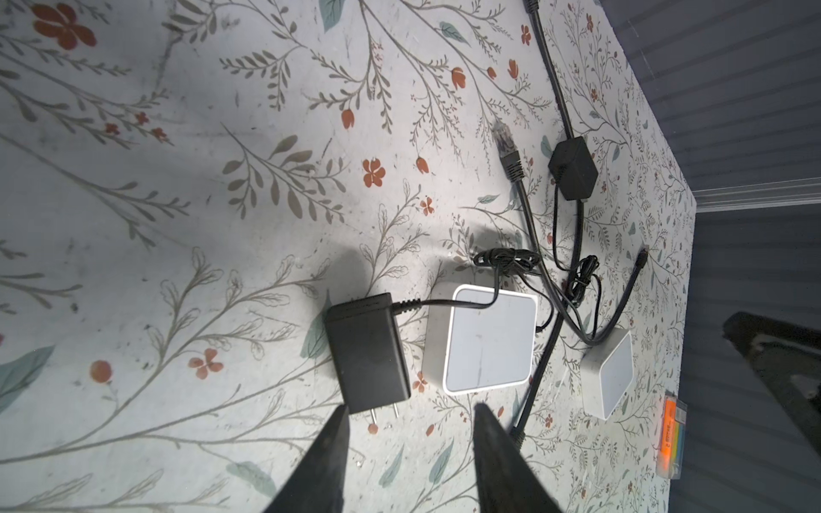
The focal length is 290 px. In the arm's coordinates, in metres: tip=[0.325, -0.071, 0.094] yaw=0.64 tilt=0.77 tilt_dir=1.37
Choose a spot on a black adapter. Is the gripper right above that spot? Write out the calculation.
Black adapter: pixel (360, 323)
Where the gripper would land: (336, 368)
Gap right in the image ≈ 0.008 m
Gap up in the image ≈ 0.021 m
Image right, in the arm's axes = (cos(yaw), sin(yaw)) = (cos(0.64), sin(0.64)) = (0.802, 0.597)
Image up, in the arm's axes = (-sin(yaw), cos(yaw)) = (-0.597, 0.802)
Move = gap right * image right + gap up * image up = 0.008 * (0.802, 0.597) + 0.021 * (-0.597, 0.802) = (-0.006, 0.022) m
Goal = tip + move = (0.325, -0.071) + (-0.006, 0.022) = (0.319, -0.049) m
Length of the move = sqrt((-0.006)^2 + 0.022^2) = 0.023 m
Lined up (within 0.02 m)? 0.023 >= 0.02, so no
